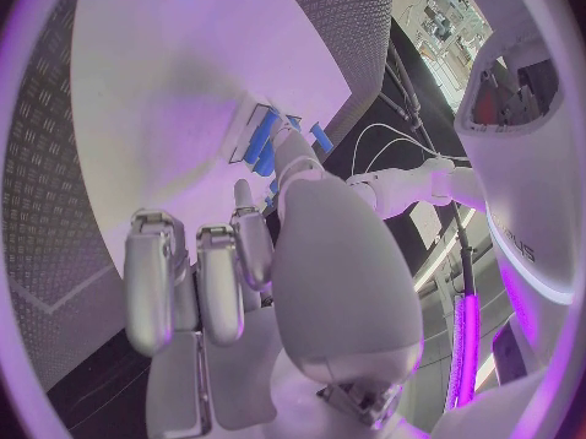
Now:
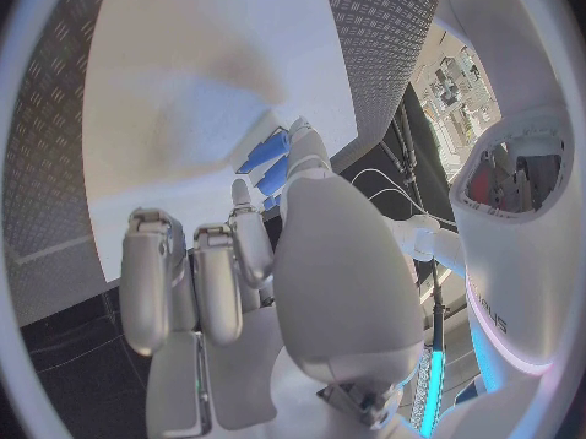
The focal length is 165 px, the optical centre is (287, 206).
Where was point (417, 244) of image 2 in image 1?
[433, 189]
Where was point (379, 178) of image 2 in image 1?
[384, 131]
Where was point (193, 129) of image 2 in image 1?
[177, 135]
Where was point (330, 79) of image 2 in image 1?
[301, 43]
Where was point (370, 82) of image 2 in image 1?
[347, 34]
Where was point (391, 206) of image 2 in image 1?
[402, 156]
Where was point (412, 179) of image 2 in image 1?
[419, 124]
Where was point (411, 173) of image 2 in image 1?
[416, 118]
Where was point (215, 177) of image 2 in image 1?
[212, 172]
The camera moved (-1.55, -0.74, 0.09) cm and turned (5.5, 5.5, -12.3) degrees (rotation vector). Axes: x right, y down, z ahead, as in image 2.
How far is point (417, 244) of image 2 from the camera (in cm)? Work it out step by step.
Same point in image 1: (433, 189)
Lens distortion: too large to triangulate
Estimated depth ≈ 40.7 cm
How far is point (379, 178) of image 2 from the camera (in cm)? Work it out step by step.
Same point in image 1: (384, 131)
Lens distortion: too large to triangulate
Estimated depth ≈ 86.3 cm
